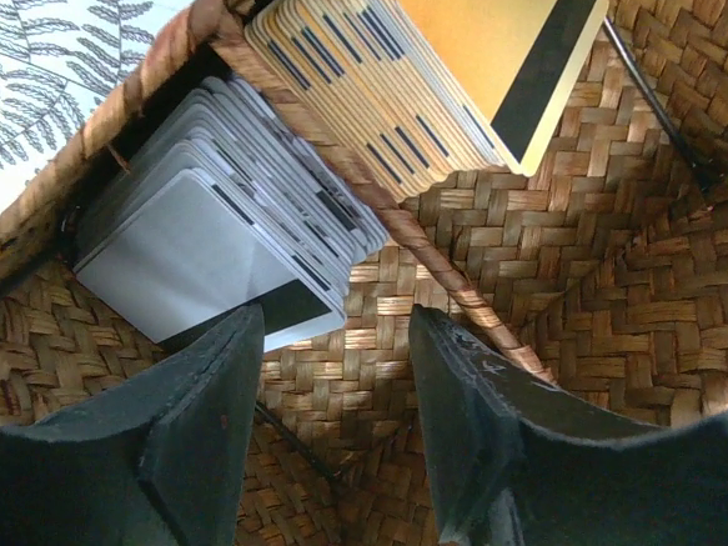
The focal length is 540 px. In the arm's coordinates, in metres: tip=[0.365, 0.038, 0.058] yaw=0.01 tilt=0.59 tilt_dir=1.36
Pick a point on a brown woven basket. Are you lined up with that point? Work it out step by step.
Brown woven basket: at (666, 286)
Where the gripper would land: (339, 319)
Error right in the picture ~ 0.112 m
Error up in the picture ~ -0.001 m
Picture right, in the arm's axes = (cos(yaw), sin(yaw)) = (cos(0.01), sin(0.01)) = (1.000, 0.010)
Picture up, in the arm's axes = (-sin(yaw), cos(yaw)) = (-0.010, 1.000)
Move = error right * picture right + error up * picture up = 0.112 * (1.000, 0.010) + (-0.001) * (-0.010, 1.000) = (0.112, 0.000) m
Target = tip + move = (0.365, 0.038) + (0.112, 0.000) = (0.477, 0.038) m
Distance to move = sqrt(0.112**2 + 0.000**2) = 0.112 m
Lined up (within 0.02 m)? 0.112 >= 0.02, so no
